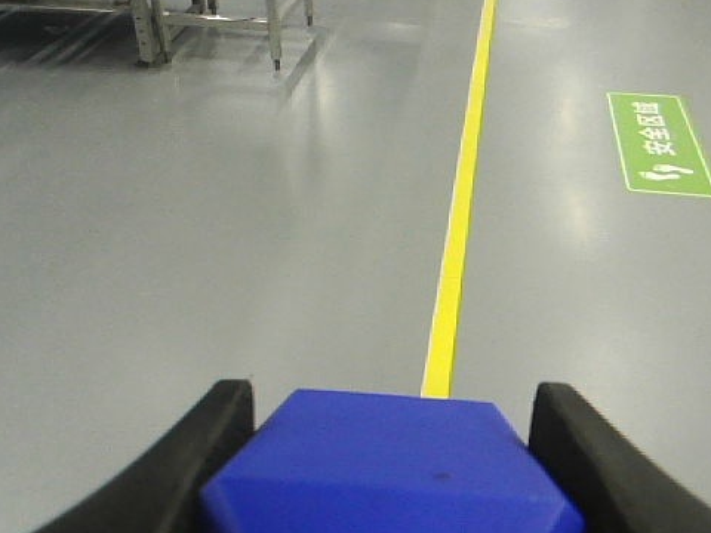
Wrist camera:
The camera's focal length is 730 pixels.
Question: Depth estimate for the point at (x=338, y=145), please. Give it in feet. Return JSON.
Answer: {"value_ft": 7.9}

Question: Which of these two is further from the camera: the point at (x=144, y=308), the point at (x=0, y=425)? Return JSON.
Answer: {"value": "point at (x=144, y=308)"}

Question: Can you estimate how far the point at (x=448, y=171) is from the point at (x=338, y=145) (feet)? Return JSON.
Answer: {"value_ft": 1.3}

